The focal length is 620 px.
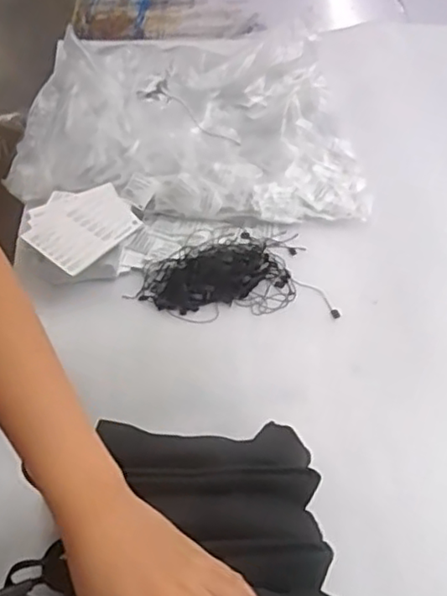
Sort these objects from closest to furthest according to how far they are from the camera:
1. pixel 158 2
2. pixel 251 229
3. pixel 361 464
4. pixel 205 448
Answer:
pixel 205 448, pixel 361 464, pixel 251 229, pixel 158 2

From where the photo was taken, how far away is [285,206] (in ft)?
2.47

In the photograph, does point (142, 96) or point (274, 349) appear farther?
point (142, 96)

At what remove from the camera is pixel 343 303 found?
26.78 inches

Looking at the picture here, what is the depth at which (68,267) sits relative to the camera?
65.1 cm

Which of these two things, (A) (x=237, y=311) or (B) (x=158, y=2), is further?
(B) (x=158, y=2)

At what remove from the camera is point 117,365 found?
616 mm

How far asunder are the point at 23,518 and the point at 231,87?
0.62 metres

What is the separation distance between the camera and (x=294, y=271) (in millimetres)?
714

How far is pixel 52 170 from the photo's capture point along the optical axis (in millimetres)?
803

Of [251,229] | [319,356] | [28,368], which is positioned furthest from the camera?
[251,229]

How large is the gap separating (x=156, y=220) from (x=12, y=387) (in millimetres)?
411

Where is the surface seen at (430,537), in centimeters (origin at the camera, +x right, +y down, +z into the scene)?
(17.5, 20.2, 52.5)

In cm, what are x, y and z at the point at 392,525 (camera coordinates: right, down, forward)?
(14.5, 19.4, 53.2)

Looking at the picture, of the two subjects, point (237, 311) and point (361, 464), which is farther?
point (237, 311)

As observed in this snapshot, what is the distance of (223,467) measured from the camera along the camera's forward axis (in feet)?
1.57

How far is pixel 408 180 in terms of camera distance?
3.028 ft

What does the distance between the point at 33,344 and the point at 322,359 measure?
1.065 feet

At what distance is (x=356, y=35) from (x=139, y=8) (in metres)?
0.40

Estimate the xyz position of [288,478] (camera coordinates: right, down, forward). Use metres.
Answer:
(0.049, 0.136, 0.476)

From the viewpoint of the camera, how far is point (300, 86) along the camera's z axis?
2.918ft

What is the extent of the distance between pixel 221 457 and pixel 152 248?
0.32 m

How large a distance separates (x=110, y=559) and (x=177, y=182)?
18.46 inches
